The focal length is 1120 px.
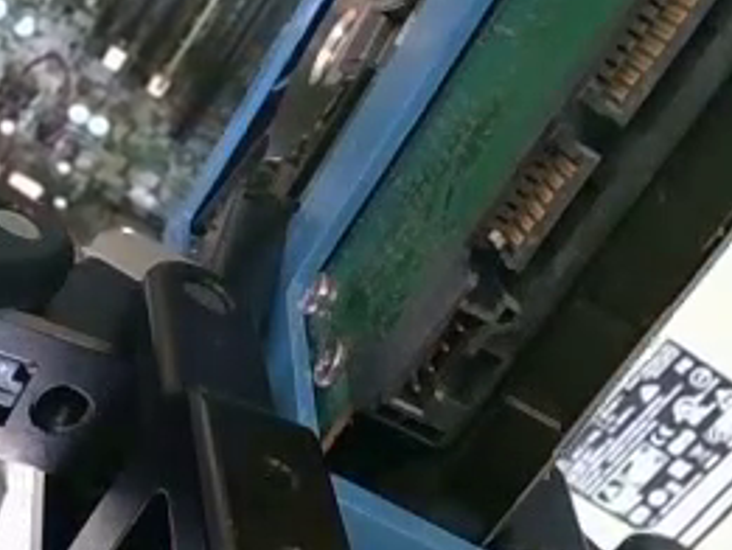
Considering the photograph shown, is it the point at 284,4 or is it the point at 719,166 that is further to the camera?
the point at 284,4

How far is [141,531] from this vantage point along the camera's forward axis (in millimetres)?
95

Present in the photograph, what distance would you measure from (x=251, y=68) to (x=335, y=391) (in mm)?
352

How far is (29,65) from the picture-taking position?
452 millimetres

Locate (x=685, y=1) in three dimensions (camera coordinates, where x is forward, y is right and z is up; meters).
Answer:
(0.116, 0.032, 0.027)

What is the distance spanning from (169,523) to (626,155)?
2.36 inches

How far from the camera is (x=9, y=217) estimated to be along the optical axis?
0.362 ft

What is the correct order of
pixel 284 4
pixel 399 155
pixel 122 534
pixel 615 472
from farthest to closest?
pixel 284 4 > pixel 615 472 > pixel 399 155 > pixel 122 534

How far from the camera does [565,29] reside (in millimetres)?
125

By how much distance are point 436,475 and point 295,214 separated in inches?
1.87

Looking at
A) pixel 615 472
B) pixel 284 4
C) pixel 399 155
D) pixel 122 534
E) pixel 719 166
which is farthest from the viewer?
pixel 284 4

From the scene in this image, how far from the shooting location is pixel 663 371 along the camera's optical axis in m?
0.371

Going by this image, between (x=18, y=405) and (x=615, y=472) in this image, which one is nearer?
(x=18, y=405)

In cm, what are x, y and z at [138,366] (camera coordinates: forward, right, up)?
(10.9, -2.2, -0.9)

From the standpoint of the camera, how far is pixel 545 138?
121 mm

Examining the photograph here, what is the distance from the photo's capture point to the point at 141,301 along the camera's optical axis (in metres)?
0.116

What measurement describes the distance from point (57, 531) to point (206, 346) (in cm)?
2.3

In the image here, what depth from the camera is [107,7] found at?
17.53 inches

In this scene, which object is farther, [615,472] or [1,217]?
[615,472]

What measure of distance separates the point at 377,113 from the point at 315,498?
71 millimetres

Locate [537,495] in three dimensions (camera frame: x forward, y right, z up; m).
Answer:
(0.129, 0.020, -0.026)

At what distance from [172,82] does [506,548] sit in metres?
0.370

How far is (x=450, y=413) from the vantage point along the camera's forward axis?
123 mm
